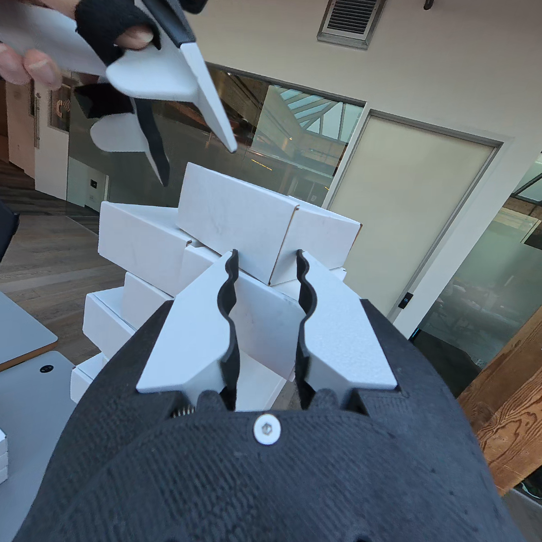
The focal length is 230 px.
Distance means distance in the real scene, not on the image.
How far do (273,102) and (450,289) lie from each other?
7.370 feet

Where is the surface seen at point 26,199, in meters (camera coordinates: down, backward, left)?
(-1.159, -3.698, 3.978)

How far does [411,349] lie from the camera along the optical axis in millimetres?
72

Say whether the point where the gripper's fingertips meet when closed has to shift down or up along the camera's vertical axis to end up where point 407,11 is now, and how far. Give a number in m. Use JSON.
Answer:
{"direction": "up", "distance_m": 1.784}

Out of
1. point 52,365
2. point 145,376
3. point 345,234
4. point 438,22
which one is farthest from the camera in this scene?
point 438,22

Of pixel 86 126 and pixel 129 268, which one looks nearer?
pixel 129 268

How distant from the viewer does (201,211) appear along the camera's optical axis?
0.552ft

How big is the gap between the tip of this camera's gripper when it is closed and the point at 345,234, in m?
0.104

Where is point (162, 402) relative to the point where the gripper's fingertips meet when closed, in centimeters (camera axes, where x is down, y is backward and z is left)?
(4.7, 9.4, 2.7)

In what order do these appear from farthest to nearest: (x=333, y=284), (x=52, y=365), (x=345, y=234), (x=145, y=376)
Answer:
1. (x=52, y=365)
2. (x=345, y=234)
3. (x=333, y=284)
4. (x=145, y=376)

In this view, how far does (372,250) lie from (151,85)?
7.020 feet

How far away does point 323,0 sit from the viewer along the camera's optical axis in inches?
68.46

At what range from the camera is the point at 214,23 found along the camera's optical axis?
2089mm

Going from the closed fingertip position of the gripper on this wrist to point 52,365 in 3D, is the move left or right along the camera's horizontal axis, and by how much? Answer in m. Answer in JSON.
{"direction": "left", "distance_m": 0.803}

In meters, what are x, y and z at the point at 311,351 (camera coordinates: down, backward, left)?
(0.026, -0.072, -0.013)

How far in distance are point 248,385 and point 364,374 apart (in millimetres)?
176

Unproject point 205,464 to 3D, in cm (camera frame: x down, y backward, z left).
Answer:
(3.8, -4.5, 1.3)

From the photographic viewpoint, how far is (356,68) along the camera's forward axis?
1754mm

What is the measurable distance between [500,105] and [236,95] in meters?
2.077

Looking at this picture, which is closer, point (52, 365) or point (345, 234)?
point (345, 234)

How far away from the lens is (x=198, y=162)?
2.519 meters

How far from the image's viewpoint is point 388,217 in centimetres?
193.8

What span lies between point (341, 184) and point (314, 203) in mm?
286

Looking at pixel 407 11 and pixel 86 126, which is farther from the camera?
pixel 86 126

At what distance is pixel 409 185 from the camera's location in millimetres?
1836

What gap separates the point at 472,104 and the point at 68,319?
346.5cm

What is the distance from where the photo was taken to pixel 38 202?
12.344 ft
